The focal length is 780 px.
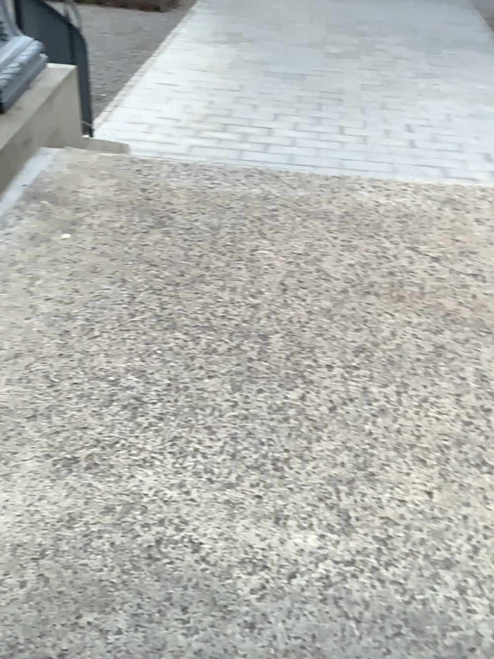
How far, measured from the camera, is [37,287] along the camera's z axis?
2.53 metres

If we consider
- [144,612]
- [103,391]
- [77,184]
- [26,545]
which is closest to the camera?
[144,612]

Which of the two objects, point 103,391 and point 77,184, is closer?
point 103,391

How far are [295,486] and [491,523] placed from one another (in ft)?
1.50

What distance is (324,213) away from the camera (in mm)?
3062

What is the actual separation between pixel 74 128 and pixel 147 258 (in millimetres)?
1466

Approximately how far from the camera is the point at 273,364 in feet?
7.36

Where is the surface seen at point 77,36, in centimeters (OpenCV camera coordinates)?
(-86, -149, 391)

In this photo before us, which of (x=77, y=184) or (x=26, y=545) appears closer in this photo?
(x=26, y=545)

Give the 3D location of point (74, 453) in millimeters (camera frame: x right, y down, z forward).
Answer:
(-418, 299, 1936)

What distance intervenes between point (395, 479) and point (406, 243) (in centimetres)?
122

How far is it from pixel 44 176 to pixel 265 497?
1.96 m

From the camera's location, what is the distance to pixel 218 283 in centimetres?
259

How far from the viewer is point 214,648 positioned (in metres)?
1.53

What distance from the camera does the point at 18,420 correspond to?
2026 millimetres

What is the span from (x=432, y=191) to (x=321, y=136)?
0.92 m

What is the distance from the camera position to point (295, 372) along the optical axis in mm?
2221

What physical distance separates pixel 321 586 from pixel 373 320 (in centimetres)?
100

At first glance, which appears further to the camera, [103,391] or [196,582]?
[103,391]

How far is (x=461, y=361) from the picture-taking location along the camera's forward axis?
2293 millimetres

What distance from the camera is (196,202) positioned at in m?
3.10

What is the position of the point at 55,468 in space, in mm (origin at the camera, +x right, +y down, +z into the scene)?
(-451, 326, 1896)

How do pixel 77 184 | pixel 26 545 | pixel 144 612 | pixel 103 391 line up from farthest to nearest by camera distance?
pixel 77 184, pixel 103 391, pixel 26 545, pixel 144 612
